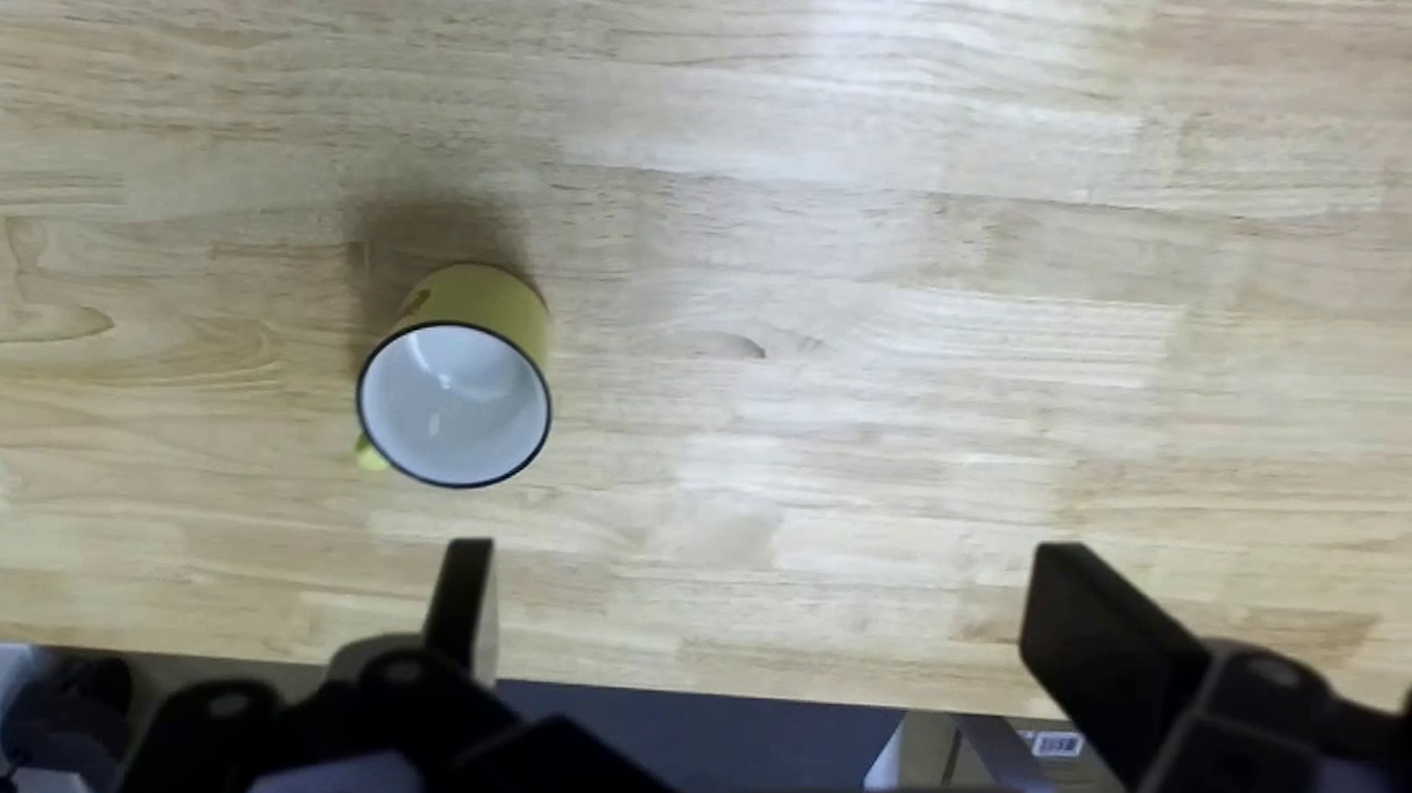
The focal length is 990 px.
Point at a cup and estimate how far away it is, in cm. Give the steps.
Location: (453, 400)
Opposite edges: (454, 265), (454, 486)
Size in pixels = 486 − 265 = 221 px
Actual size ≈ 11.4 cm
Depth = focal length × actual size ÷ size in pixels = 990 × 11.4 ÷ 221 = 51.1 cm
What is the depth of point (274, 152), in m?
0.505
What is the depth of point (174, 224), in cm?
52.8
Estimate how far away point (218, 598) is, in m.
0.680
